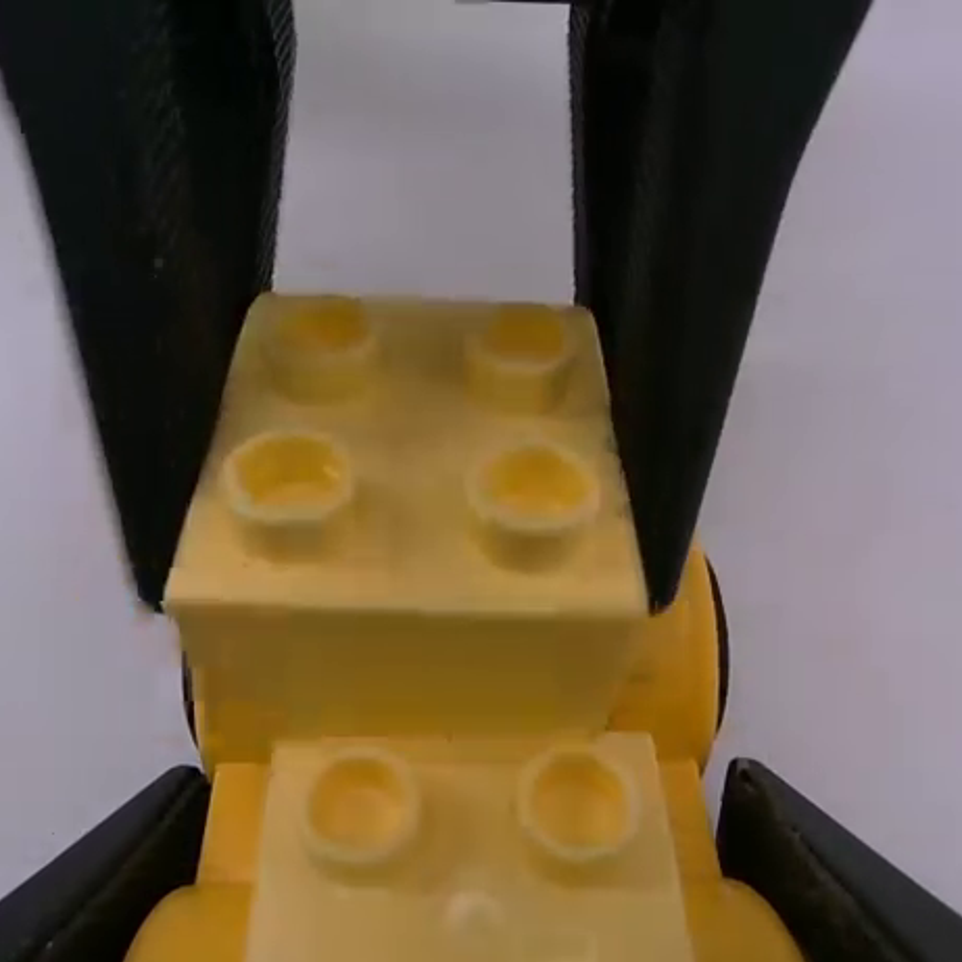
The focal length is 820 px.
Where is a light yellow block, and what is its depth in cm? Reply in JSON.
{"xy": [485, 871], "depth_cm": 6.1}
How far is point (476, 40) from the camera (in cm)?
26.3
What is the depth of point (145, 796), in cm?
8.0
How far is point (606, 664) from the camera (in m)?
0.06
